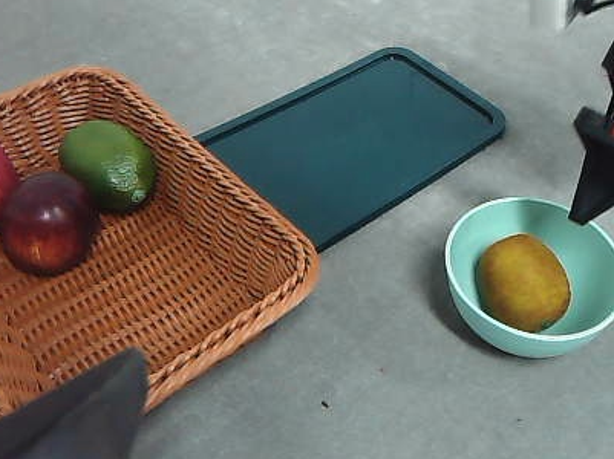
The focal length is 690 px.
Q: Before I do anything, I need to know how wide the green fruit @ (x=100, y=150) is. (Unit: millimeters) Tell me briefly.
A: The estimated width of the green fruit @ (x=100, y=150) is 50 mm.
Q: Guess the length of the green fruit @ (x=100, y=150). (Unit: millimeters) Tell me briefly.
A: From one end to the other, the green fruit @ (x=100, y=150) is roughly 73 mm.
